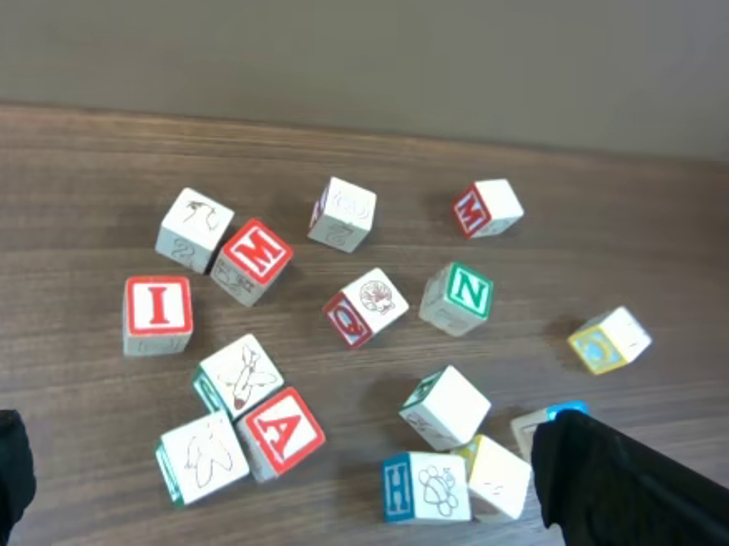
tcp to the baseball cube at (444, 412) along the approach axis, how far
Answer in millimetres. About 143 millimetres.
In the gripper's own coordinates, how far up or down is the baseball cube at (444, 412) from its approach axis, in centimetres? Down by 12.8 centimetres.
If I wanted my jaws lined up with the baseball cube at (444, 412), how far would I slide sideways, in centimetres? Right by 8.0 centimetres.
